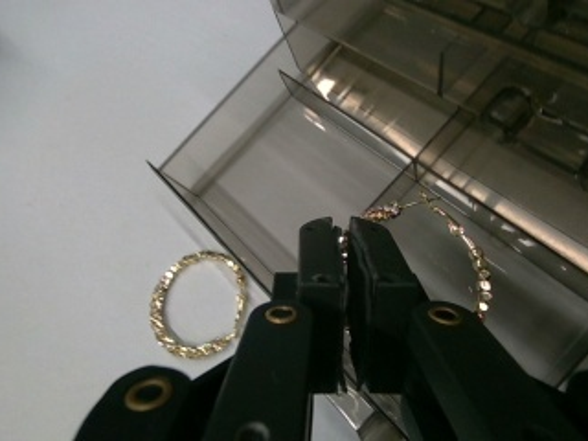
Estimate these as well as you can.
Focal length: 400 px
Seen from the camera, the spot at pixel (x=133, y=206) lies at a depth of 191 mm.
The photo places the spot at pixel (x=322, y=125) at a depth of 173 mm.
For the open drawer at (x=278, y=155) versus the spot at pixel (x=491, y=298), the deeper object is the open drawer at (x=278, y=155).
Depth-wise, of the spot at pixel (x=215, y=151) and the spot at pixel (x=397, y=21), the nearer is the spot at pixel (x=397, y=21).
The camera is separated from the spot at pixel (x=153, y=186) by 192 mm.
